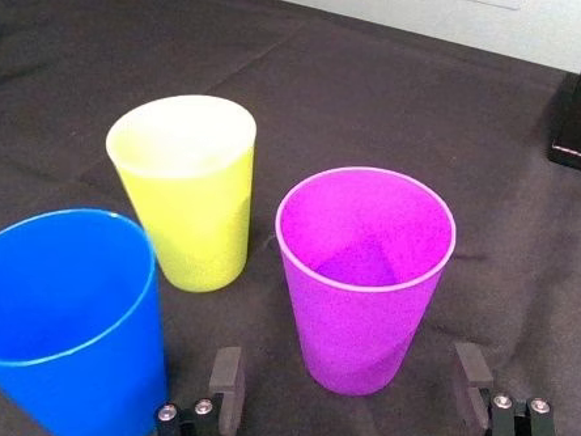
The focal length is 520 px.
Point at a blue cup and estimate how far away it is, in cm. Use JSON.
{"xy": [54, 326], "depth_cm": 20.7}
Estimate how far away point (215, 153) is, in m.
0.266
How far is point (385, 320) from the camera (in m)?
0.172
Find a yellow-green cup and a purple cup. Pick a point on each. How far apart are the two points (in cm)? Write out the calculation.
Yellow-green cup: pixel (186, 189), depth ≈ 20.6 cm
Purple cup: pixel (364, 267), depth ≈ 23.7 cm
Offset in the image plane ≈ 8.2 cm
Depth offset = 23.7 - 20.6 = 3.1 cm
Straight-line distance = sqrt(offset in the image plane^2 + depth offset^2) = sqrt(8.2^2 + 3.1^2) = 8.8 cm
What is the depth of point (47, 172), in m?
0.335
